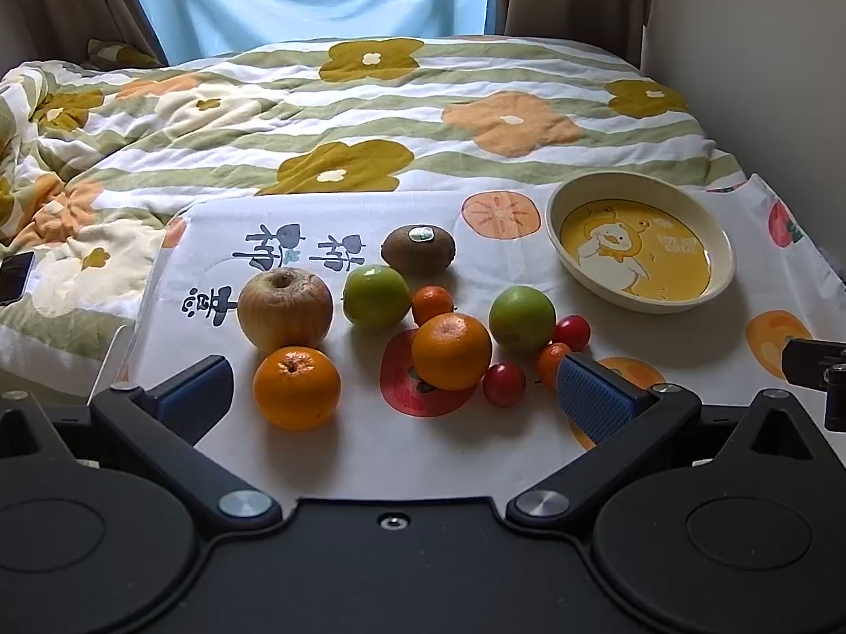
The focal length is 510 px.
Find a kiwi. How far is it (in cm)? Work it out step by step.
Pixel: (419, 250)
Edges: (381, 250), (455, 250)
Size in pixels = 455 − 381 = 74 px
Real size ≈ 6.5 cm
Depth = focal length × real size ÷ size in pixels = 510 × 6.5 ÷ 74 = 44.8 cm
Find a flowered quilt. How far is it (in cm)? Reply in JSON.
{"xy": [73, 165], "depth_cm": 97.8}
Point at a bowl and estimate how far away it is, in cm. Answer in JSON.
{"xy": [644, 247], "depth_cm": 46.0}
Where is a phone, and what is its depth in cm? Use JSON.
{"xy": [14, 271], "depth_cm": 73.5}
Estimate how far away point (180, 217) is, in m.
0.530
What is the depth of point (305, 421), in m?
0.322
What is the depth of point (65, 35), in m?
1.421
